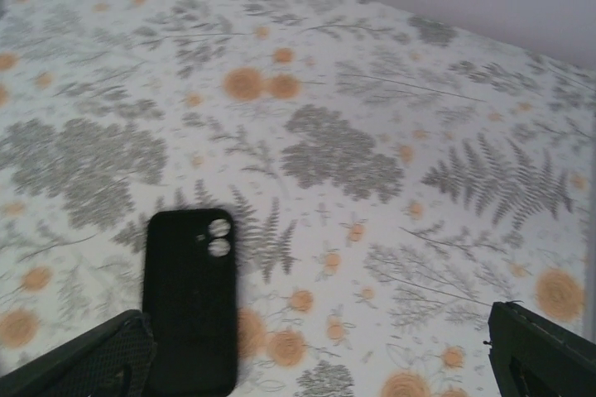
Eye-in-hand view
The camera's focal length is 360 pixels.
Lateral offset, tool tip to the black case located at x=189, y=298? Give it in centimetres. 11.2 centimetres to the left
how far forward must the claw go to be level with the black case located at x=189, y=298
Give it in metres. 0.156 metres
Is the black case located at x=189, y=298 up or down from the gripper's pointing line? down
